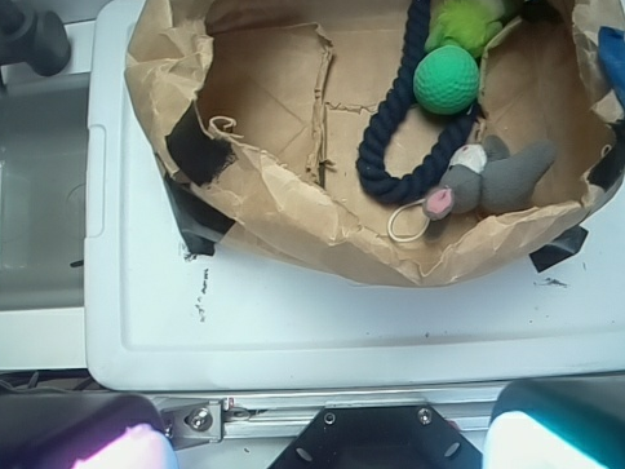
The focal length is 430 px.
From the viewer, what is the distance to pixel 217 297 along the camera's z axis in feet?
0.951

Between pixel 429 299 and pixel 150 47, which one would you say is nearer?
pixel 150 47

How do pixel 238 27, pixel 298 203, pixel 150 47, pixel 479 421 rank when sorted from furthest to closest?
pixel 238 27 → pixel 479 421 → pixel 150 47 → pixel 298 203

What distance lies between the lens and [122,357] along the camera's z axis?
0.935ft

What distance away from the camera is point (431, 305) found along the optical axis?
0.279 m

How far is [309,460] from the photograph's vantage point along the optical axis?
0.255 metres

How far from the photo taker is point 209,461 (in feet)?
0.909

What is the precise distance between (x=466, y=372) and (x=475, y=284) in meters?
0.058

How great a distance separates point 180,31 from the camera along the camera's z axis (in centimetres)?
21.0

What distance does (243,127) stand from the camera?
0.999 feet

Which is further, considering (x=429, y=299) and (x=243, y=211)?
(x=429, y=299)

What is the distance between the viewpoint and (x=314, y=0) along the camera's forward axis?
312 mm

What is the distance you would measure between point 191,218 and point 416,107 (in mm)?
168

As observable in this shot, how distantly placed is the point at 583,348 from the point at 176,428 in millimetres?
276

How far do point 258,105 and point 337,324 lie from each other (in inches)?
6.38

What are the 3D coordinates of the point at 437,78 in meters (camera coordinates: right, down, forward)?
(0.076, -0.096, 0.264)

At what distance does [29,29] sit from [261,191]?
0.267 metres

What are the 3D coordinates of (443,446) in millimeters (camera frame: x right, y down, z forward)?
(80, 129, 248)

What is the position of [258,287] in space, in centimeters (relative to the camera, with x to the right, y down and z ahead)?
(-3.7, 3.6, 28.9)

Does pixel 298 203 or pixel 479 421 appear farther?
pixel 479 421

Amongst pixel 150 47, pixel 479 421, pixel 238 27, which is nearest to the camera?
pixel 150 47

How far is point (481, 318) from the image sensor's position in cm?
27.6

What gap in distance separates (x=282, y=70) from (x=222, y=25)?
0.056 metres
